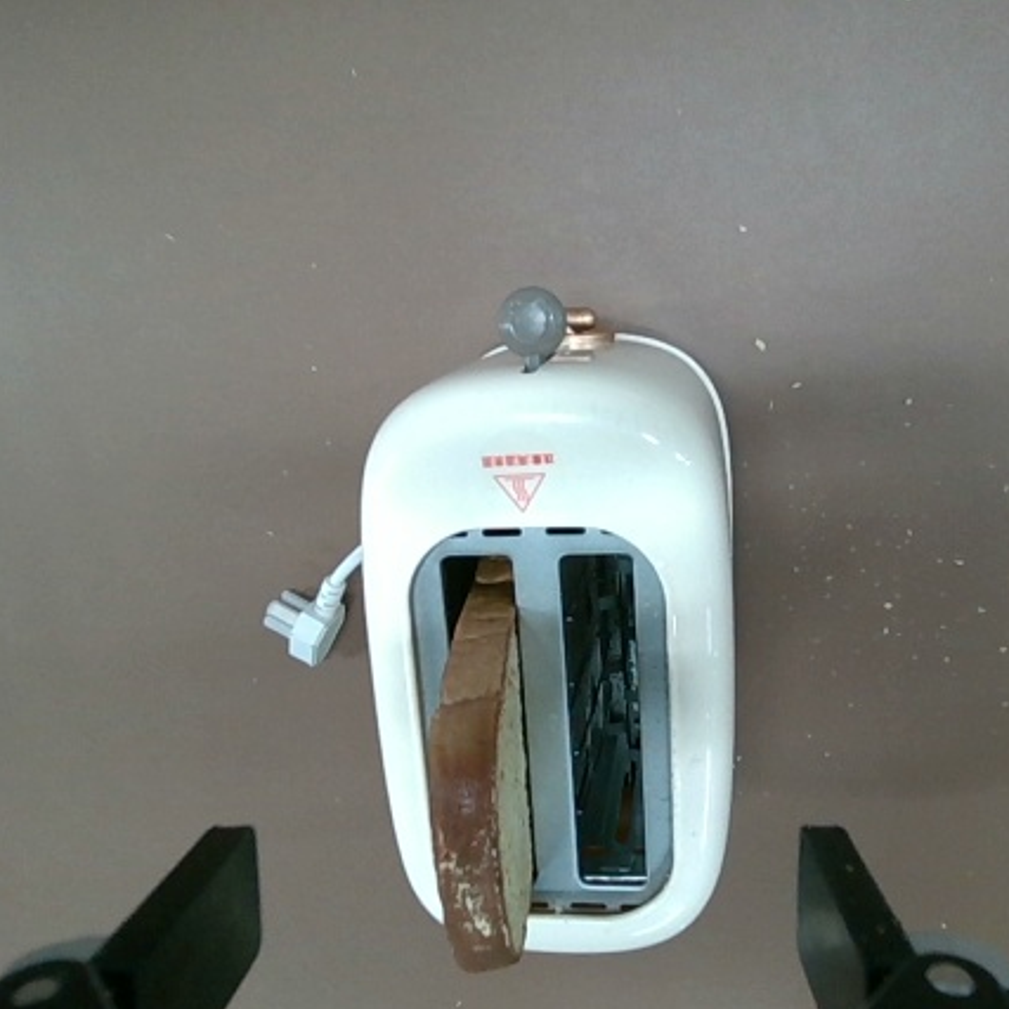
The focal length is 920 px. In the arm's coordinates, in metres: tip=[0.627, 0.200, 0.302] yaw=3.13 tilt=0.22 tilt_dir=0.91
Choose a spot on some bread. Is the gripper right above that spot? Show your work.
Bread: pixel (478, 766)
Spot straight below the gripper: (620, 557)
Error right in the image ~ -0.033 m
Error up in the image ~ -0.037 m
Image right, in the arm's axes = (cos(yaw), sin(yaw)) = (cos(3.13), sin(3.13)) = (-1.000, 0.012)
Image up, in the arm's axes = (-sin(yaw), cos(yaw)) = (-0.012, -1.000)
Move = error right * image right + error up * image up = -0.033 * (-1.000, 0.012) + (-0.037) * (-0.012, -1.000) = (0.033, 0.037) m
New position = tip + move = (0.627, 0.200) + (0.033, 0.037) = (0.660, 0.237) m
Distance to move = sqrt(0.033**2 + 0.037**2) = 0.050 m
Lined up (within 0.02 m)? 0.050 >= 0.02, so no
